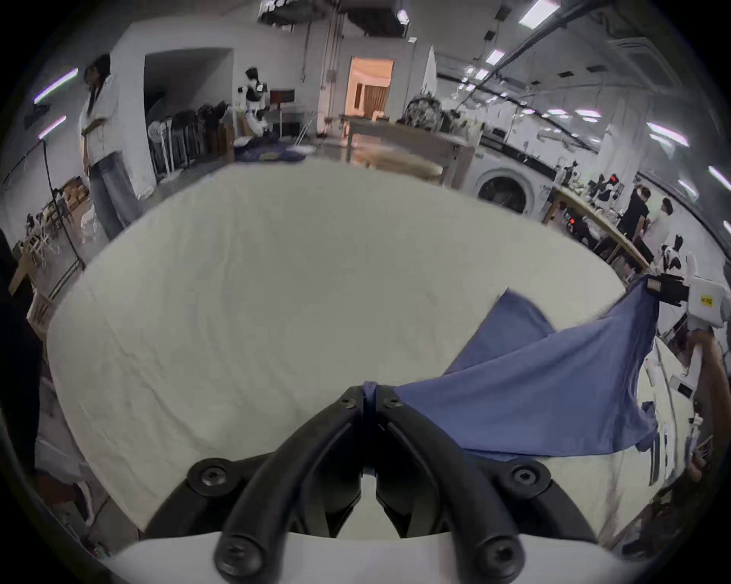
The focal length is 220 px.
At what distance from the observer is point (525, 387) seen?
0.620ft

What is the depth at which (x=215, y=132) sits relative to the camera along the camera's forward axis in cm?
262.4

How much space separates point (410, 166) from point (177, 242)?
5.096 feet

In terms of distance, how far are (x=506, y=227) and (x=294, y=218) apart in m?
0.660

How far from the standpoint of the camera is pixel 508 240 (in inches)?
21.51

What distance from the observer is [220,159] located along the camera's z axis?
283.0 cm

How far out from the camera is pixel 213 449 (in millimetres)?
151

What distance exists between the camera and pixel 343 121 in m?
1.132

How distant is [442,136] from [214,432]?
162.2 cm

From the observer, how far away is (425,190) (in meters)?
0.702

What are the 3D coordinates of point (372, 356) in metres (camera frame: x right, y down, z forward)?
(0.008, 0.078, 0.256)

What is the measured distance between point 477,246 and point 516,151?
1.050m

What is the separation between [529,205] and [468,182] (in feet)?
1.513

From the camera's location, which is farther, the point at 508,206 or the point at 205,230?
the point at 508,206

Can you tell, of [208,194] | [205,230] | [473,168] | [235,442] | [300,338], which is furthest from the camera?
[473,168]

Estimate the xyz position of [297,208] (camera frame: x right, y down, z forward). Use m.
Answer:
(-0.157, -0.191, 0.456)

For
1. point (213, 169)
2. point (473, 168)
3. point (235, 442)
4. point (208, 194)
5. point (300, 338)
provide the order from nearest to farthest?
point (235, 442) < point (300, 338) < point (208, 194) < point (473, 168) < point (213, 169)

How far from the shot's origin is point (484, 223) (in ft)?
1.934

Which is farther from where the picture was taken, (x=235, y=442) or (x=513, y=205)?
(x=513, y=205)

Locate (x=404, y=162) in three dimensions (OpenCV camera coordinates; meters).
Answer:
(0.302, -1.021, 1.482)

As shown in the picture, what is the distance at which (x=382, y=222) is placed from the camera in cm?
47.3

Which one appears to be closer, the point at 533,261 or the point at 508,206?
the point at 533,261

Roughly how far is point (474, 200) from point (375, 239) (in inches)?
23.17
